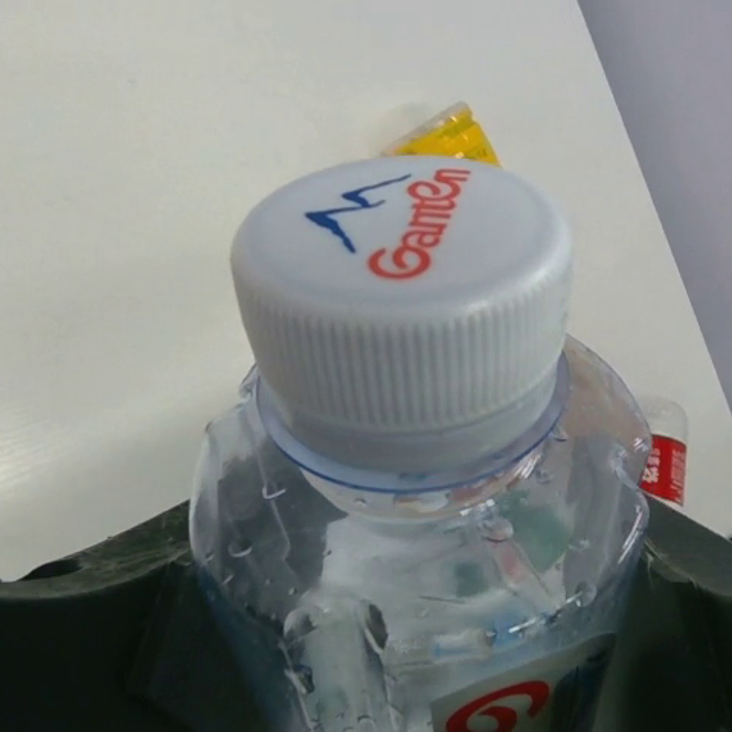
[request] Is the white cap seen at column 404, row 252 small enough across to fit a 9 centimetres opening?
[reply] yep
[request] Estimate the distance from the camera to the white cap seen at column 404, row 252. (Unit: centimeters) A rough figure will do. Spell it out.
[reply] seven centimetres
